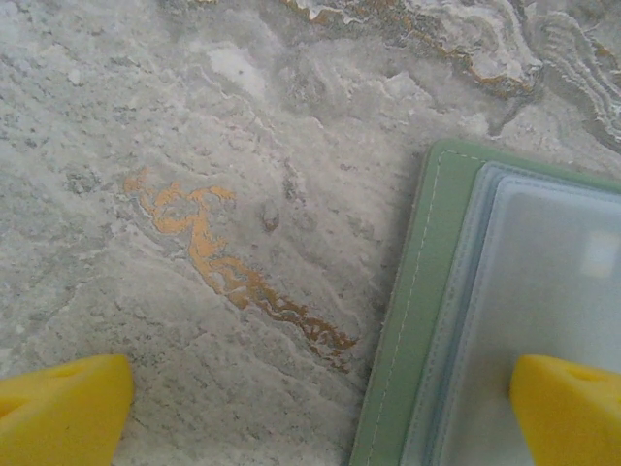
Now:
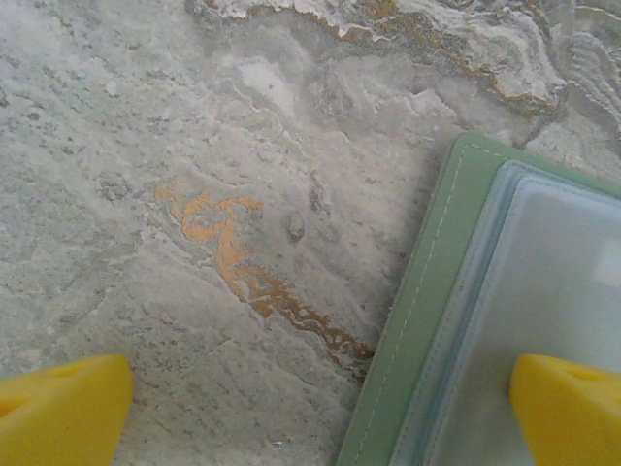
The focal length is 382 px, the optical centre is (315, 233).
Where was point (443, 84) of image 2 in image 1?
[418, 67]
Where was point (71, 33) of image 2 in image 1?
[29, 19]
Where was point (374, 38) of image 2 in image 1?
[345, 20]
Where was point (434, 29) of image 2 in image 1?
[407, 10]
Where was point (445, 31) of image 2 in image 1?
[419, 12]
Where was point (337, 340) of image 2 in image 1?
[315, 330]
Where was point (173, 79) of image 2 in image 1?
[139, 66]
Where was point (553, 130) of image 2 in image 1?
[529, 112]
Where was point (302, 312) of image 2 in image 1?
[279, 302]
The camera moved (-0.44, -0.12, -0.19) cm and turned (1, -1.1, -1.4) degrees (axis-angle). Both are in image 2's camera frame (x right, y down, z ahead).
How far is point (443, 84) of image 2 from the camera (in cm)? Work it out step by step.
Same point in image 1: (418, 67)
Lens distortion: small
Without the rotation = (418, 67) rotated by (-1, 1.1, 1.4) degrees = (429, 77)
Parallax in x = 429 − 443 = -14 px
Pixels from centre = 429 − 315 = 114 px
Depth = (focal length × move right − pixels from centre × move ahead) ÷ parallax = (382 × (-0.44) − 114 × (-0.19)) ÷ (-14) = (-168.08 − (-21.66)) ÷ (-14) = -146.42 ÷ (-14) = 10.5 cm
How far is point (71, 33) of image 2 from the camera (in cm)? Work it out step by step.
Same point in image 1: (29, 19)
Lens distortion: small
Without the rotation = (29, 19) rotated by (-1, 1.1, 1.4) degrees = (48, 24)
Parallax in x = 48 − 71 = -23 px
Pixels from centre = 48 − 315 = -267 px
Depth = (focal length × move right − pixels from centre × move ahead) ÷ parallax = (382 × (-0.44) − (-267) × (-0.19)) ÷ (-23) = (-168.08 − 50.73) ÷ (-23) = -218.81 ÷ (-23) = 9.5 cm
